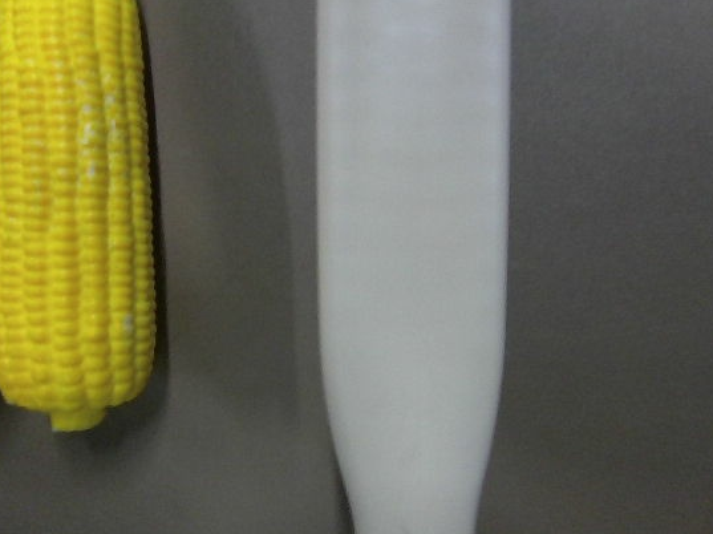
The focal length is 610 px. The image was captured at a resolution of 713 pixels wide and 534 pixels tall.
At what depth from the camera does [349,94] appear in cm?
11.6

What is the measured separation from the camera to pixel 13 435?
246 millimetres

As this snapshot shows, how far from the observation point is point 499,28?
0.387 feet

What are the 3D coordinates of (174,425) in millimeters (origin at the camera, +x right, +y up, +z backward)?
(-69, -60, -231)

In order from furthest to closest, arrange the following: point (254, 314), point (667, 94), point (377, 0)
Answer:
point (254, 314) > point (667, 94) > point (377, 0)

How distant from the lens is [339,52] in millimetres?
116

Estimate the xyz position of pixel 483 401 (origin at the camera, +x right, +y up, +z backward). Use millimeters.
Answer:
(25, -27, -122)

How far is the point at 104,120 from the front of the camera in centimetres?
19.8

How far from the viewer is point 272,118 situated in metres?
0.21

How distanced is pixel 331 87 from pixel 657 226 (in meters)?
0.12

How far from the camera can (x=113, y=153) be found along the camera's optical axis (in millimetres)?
199

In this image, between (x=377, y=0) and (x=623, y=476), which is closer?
(x=377, y=0)

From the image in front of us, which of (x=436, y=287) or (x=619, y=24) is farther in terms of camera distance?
(x=619, y=24)

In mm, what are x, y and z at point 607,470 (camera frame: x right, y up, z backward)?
(81, -66, -199)

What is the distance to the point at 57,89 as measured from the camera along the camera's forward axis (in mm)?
191

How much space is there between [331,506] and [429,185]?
14.7cm

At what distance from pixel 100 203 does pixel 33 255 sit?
0.03m

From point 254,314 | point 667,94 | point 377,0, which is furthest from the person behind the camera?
point 254,314

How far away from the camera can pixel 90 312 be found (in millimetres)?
198

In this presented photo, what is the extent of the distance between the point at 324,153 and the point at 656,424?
14.5 cm

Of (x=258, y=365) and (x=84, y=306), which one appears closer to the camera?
(x=84, y=306)

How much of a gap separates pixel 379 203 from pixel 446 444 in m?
0.05

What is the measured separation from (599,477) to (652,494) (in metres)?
0.02
